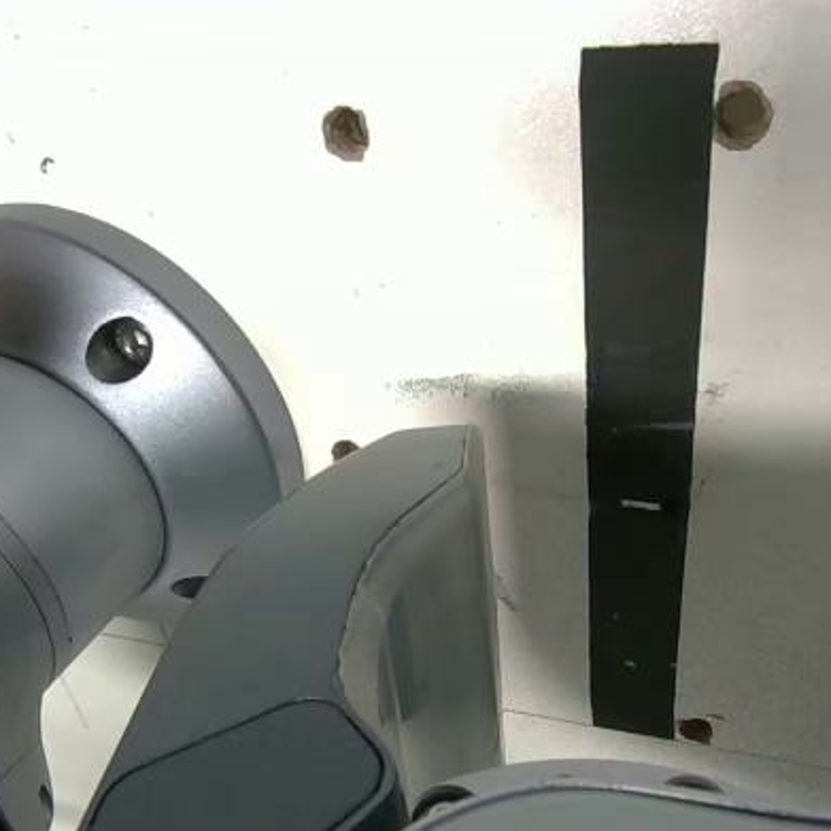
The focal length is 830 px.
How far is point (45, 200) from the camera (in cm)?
16.6
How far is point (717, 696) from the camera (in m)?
0.190
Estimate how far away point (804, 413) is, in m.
0.145
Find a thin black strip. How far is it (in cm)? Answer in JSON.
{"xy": [642, 94], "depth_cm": 12.4}
